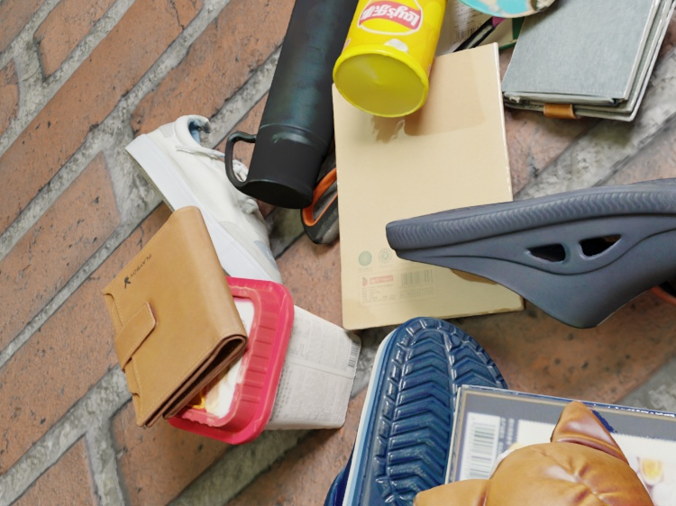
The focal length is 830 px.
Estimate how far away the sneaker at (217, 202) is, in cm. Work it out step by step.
Edge pixels: (181, 116), (278, 282)
Physical size across the view: about 18.0 cm
Apparent size = sqrt((278 - 181)^2 + (282 - 116)^2) = 192 px
Distance = focal length * physical size / apparent size = 830 * 18.0 / 192 = 77.8 cm
